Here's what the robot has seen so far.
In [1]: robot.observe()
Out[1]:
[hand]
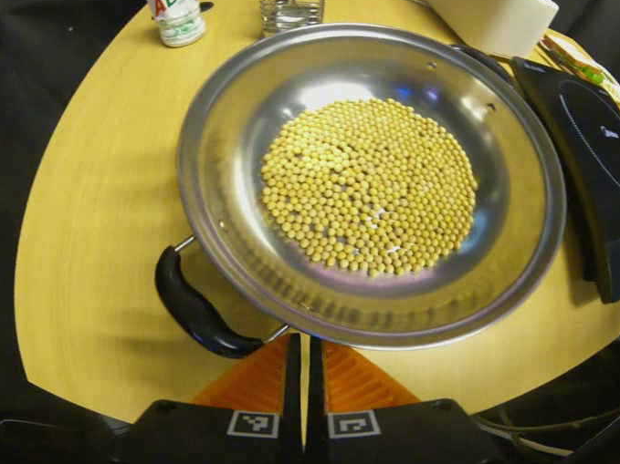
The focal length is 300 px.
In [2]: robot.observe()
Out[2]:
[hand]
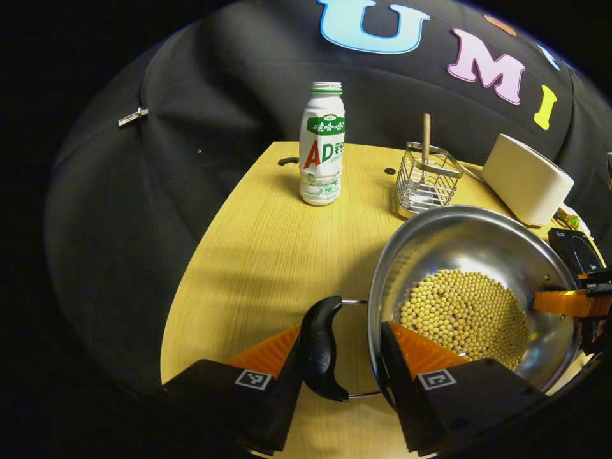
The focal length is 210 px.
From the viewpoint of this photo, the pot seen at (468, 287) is 7 in away.
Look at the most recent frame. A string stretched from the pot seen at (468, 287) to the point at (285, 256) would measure 9 in.
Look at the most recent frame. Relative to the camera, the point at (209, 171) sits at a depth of 24 in.
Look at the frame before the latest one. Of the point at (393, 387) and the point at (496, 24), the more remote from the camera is the point at (496, 24).
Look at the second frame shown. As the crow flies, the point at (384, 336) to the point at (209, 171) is 28 in.
